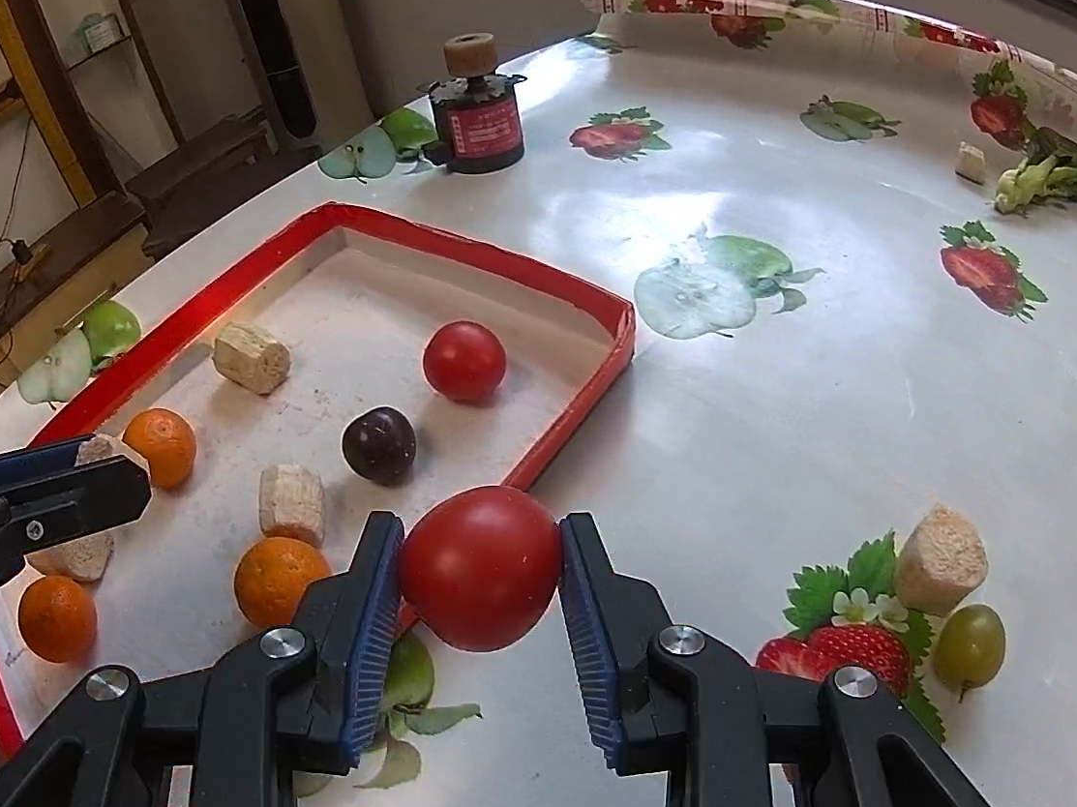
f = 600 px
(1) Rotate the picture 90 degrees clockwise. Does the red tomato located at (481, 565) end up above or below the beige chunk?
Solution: above
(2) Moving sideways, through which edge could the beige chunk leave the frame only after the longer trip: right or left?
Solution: left
